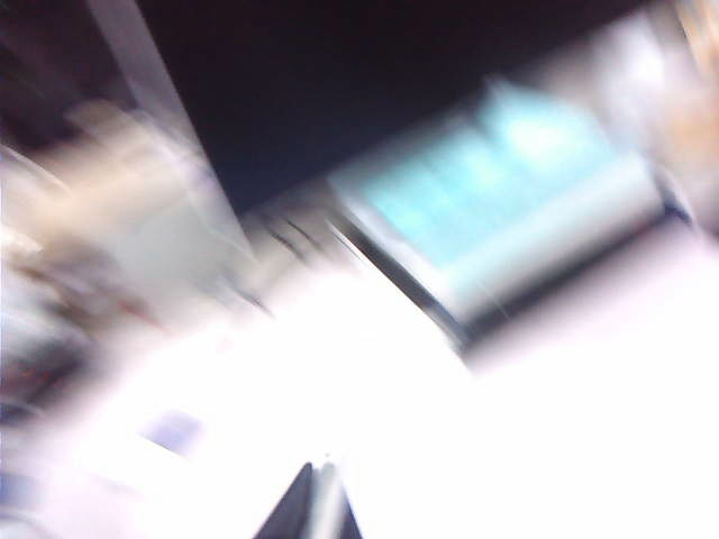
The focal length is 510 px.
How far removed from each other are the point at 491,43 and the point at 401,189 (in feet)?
0.56

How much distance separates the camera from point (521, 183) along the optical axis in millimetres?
497

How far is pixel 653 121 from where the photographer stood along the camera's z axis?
520mm

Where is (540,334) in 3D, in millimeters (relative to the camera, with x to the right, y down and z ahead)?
(162, 59, 482)

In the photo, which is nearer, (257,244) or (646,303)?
(646,303)

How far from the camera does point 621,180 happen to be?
50.0 cm

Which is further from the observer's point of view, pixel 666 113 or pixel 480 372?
pixel 666 113

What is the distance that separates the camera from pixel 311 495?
88mm

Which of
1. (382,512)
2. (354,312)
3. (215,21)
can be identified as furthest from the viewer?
(354,312)

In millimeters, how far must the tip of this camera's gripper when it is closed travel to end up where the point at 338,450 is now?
365

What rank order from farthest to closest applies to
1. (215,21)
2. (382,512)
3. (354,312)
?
(354,312) > (382,512) > (215,21)

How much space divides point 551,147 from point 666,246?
0.509 feet

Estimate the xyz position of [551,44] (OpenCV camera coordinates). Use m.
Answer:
(0.159, -0.198, 0.448)

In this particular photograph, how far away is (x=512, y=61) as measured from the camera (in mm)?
436

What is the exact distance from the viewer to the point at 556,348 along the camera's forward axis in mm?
465

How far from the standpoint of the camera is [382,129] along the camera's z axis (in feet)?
1.33

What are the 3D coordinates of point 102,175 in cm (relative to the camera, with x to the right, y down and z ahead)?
(-31.9, -11.4, 61.5)

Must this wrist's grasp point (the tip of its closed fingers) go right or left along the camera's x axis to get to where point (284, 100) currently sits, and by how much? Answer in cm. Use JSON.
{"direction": "left", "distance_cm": 4.9}

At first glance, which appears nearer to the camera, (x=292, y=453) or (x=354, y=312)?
(x=292, y=453)

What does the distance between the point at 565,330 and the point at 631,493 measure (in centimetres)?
15.4

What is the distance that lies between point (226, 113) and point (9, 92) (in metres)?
0.38

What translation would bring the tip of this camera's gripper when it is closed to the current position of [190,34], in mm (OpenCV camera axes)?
(-96, -177, 207)

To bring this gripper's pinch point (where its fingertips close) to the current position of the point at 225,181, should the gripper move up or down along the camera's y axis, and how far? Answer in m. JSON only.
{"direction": "up", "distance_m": 0.101}

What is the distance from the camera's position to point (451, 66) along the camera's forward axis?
0.41 metres

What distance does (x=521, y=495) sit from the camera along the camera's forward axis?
1.239ft

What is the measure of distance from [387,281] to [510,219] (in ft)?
0.44

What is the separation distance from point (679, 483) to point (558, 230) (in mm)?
229
